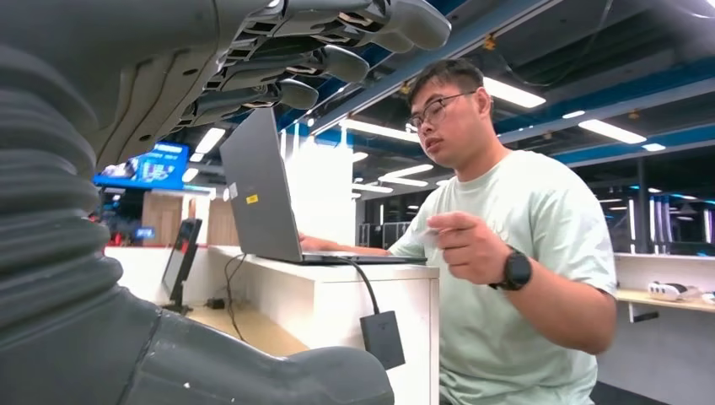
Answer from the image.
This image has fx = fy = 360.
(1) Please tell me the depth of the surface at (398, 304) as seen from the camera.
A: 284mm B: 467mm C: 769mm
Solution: B
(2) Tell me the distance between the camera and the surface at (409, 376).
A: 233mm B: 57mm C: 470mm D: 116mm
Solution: C
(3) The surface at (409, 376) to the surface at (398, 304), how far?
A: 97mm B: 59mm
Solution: A
